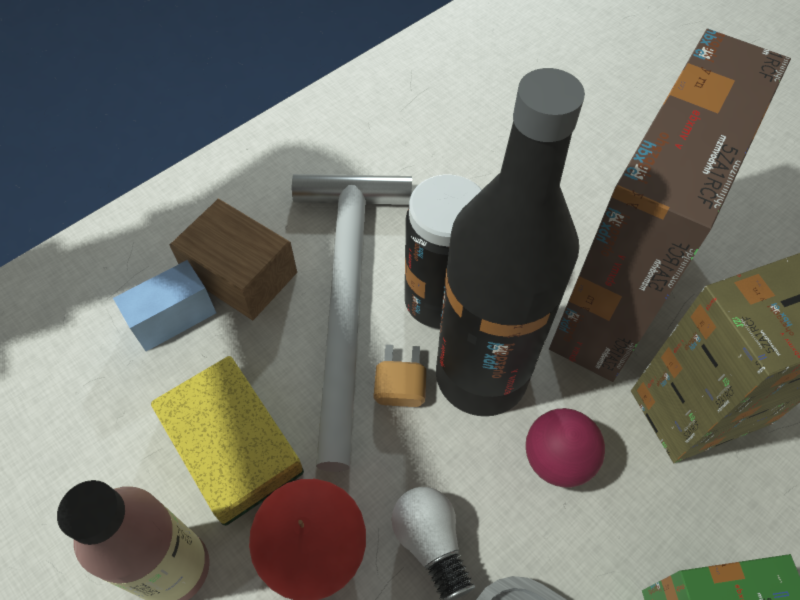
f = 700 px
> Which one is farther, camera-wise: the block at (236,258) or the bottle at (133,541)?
The block.
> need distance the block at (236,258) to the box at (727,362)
0.370 m.
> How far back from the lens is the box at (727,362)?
0.432 m.
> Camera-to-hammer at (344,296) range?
0.583 m.
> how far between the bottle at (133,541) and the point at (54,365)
0.253 m.
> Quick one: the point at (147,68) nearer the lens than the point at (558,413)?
No.
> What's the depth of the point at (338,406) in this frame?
0.534 m.
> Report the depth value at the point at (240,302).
0.582 m.
